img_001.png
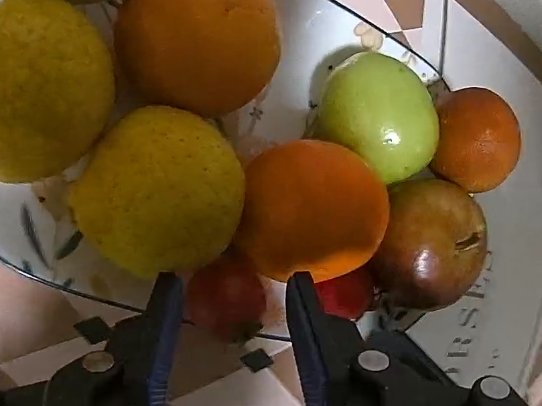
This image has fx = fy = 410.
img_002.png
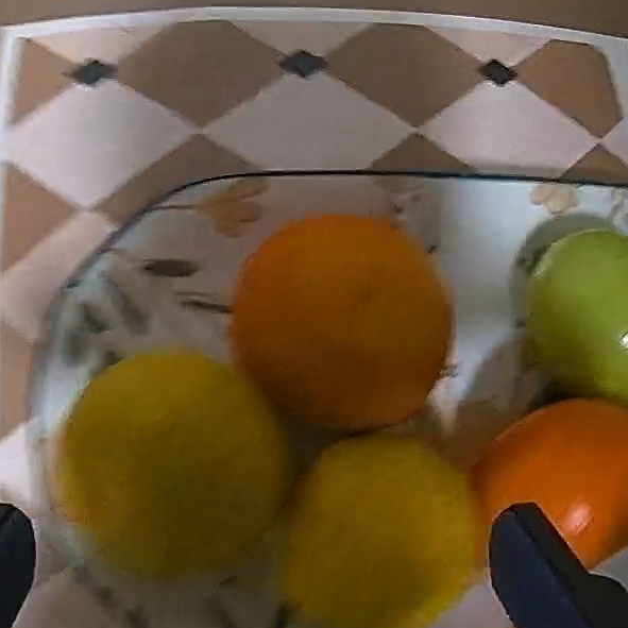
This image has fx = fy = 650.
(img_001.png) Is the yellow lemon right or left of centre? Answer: Left
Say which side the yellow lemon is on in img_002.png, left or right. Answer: Left
